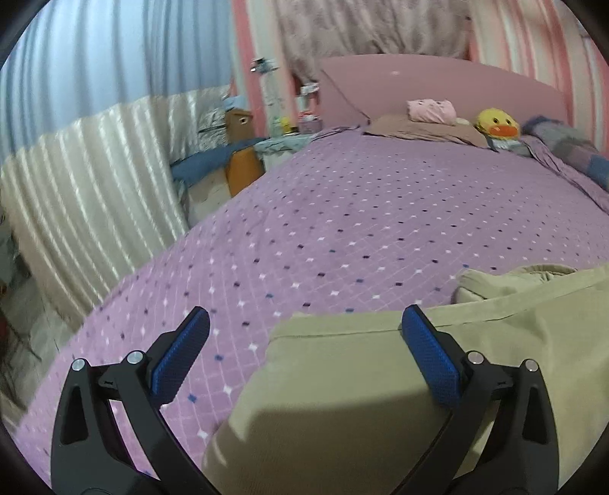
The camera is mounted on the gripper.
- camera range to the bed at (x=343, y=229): 16 inches.
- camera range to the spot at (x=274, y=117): 67 inches.
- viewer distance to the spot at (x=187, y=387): 7 inches.
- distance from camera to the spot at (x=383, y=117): 48 inches.
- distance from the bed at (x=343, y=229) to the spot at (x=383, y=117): 47 inches.
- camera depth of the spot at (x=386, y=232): 15 inches.
